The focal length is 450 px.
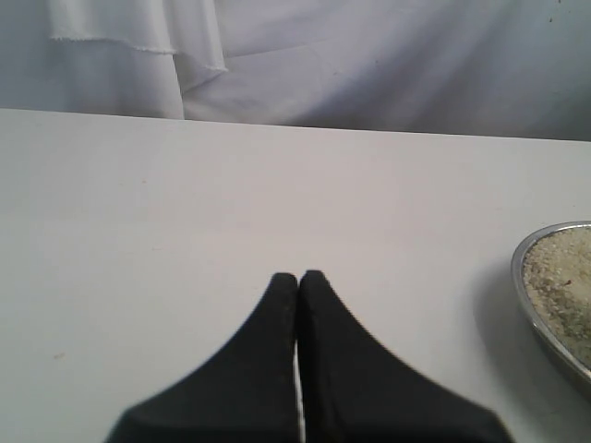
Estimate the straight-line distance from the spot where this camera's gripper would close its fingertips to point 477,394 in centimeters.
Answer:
24.6

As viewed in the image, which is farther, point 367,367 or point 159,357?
point 159,357

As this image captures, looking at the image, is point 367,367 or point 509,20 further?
point 509,20

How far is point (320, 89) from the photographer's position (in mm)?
748

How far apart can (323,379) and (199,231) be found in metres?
0.39

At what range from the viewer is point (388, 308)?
0.37 m

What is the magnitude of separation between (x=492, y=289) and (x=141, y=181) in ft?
1.23

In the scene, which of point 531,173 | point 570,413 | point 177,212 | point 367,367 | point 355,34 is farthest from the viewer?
point 355,34

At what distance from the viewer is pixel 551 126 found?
2.629 ft

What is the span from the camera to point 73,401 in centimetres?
30.5

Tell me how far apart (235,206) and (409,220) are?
180mm

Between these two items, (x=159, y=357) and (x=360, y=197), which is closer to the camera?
(x=159, y=357)

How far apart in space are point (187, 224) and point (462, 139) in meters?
0.39

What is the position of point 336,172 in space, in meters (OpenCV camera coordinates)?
(0.051, -0.035, 0.541)

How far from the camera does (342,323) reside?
0.09m

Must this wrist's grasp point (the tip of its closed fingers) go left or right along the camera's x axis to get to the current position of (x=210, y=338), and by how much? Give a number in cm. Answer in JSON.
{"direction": "left", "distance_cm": 6.4}

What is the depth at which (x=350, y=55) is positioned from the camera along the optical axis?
71.6 cm

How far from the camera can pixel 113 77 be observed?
2.324ft

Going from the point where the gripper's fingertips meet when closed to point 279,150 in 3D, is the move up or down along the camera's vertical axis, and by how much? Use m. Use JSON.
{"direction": "up", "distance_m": 0.096}

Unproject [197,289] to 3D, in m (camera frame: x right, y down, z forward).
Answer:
(-0.081, 0.074, 0.380)

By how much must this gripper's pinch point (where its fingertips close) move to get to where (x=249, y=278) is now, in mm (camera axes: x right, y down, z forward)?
(-40, 35, 273)

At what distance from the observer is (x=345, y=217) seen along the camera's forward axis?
1.537ft

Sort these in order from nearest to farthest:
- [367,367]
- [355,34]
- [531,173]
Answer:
1. [367,367]
2. [531,173]
3. [355,34]

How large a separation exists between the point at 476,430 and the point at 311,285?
0.06m

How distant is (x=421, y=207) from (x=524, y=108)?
1.404 ft

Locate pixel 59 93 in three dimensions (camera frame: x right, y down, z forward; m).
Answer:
(-0.379, -0.174, 0.743)

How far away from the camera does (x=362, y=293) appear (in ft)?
1.25
